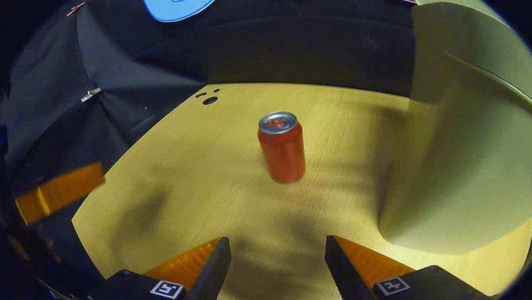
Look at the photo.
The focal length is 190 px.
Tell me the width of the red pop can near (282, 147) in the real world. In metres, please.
around 0.060 m
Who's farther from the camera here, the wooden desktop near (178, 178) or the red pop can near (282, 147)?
the wooden desktop
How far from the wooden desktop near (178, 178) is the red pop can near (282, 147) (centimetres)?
around 24.9 cm
